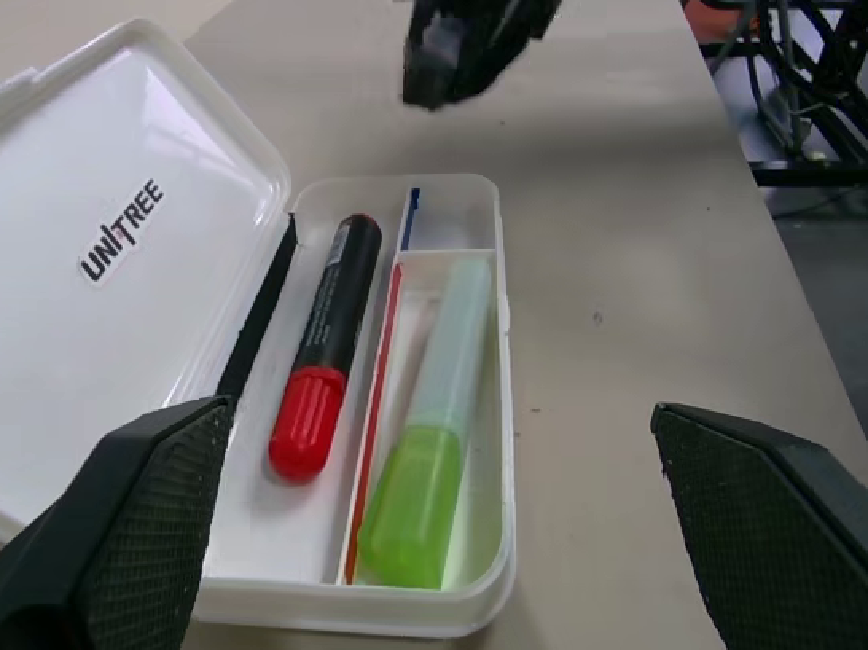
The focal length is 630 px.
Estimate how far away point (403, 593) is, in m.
0.138
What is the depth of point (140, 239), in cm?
19.6
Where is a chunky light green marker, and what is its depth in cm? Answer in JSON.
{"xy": [426, 472], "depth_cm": 16.0}
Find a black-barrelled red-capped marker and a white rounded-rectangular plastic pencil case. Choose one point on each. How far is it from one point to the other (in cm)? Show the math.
Black-barrelled red-capped marker: pixel (327, 346), depth ≈ 20.3 cm
White rounded-rectangular plastic pencil case: pixel (86, 231), depth ≈ 18.0 cm
Offset in the image plane ≈ 7.4 cm
Depth offset = 20.3 - 18.0 = 2.3 cm
Distance = sqrt(offset in the image plane^2 + depth offset^2) = sqrt(7.4^2 + 2.3^2) = 7.7 cm
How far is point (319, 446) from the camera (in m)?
0.181
